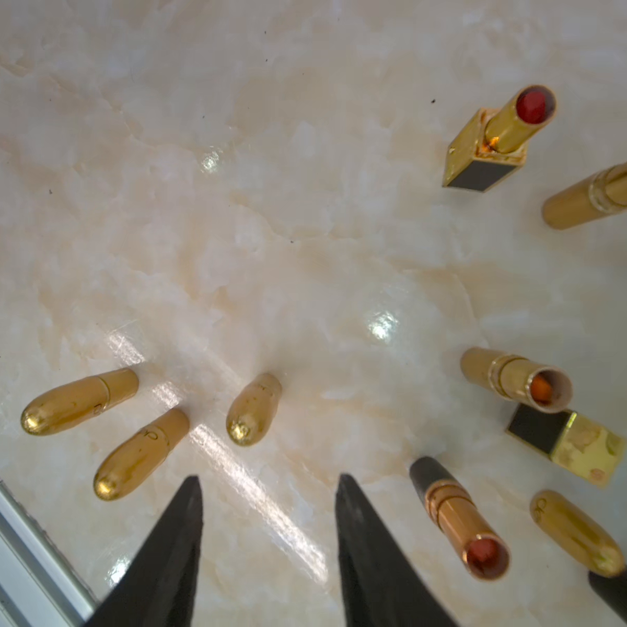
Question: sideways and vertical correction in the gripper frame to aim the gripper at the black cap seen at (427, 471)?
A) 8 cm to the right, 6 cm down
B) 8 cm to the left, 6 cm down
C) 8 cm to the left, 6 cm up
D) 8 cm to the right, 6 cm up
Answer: A)

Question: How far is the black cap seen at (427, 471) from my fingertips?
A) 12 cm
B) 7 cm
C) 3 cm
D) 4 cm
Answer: A)

